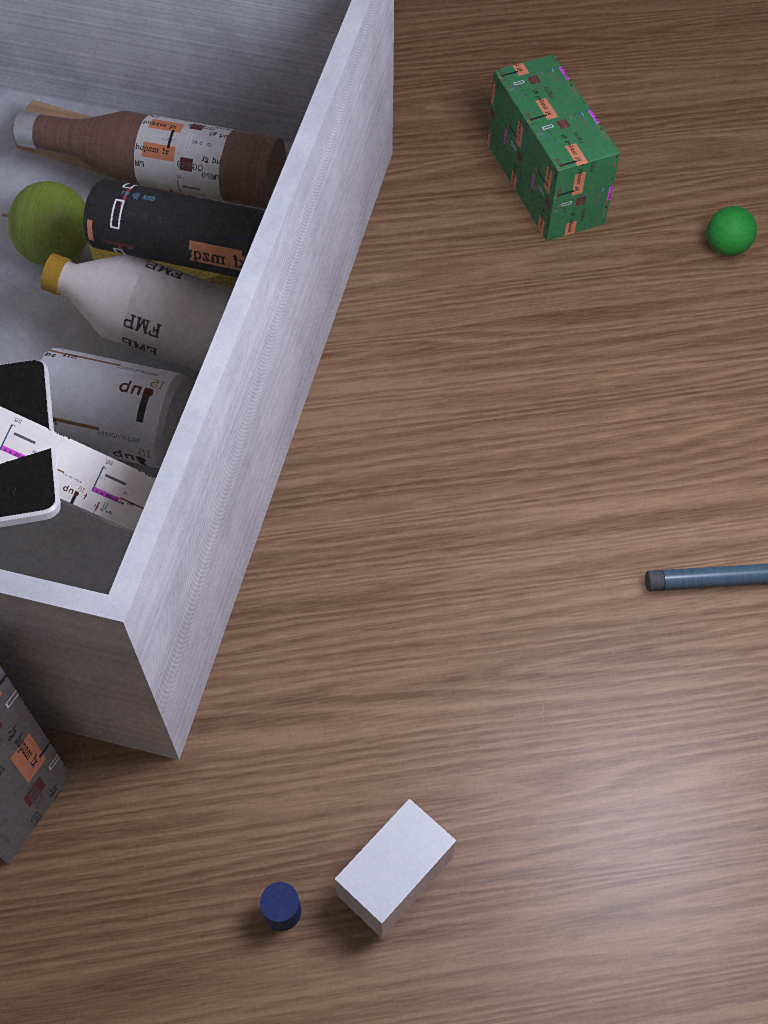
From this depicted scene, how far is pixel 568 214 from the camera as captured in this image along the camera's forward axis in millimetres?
1084

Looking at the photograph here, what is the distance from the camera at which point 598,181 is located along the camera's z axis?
3.484ft

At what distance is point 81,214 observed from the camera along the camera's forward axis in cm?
104.8

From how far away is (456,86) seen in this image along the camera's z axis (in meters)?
1.204

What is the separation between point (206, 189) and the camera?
41.70 inches

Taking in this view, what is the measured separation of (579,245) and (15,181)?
509 millimetres

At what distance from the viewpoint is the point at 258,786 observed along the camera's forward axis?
0.855m

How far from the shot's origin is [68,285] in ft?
3.200

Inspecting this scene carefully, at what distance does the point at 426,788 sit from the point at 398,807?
0.023 meters

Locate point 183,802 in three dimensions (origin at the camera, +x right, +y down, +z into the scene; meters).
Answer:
(-0.135, 0.196, 0.849)

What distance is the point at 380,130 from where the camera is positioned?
1080 millimetres

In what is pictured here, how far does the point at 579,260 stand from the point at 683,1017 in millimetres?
618

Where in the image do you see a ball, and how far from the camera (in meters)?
[731, 230], 1.064 meters

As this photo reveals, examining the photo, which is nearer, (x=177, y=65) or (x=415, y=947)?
(x=415, y=947)

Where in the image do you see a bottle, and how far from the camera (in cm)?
[142,304], 95.6 cm

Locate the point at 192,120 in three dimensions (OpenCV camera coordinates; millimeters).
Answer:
(-178, -364, 1169)

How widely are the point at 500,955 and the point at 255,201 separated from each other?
62.8 cm

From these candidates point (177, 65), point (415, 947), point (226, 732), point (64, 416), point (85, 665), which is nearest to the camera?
point (85, 665)

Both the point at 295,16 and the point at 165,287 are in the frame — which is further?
the point at 295,16
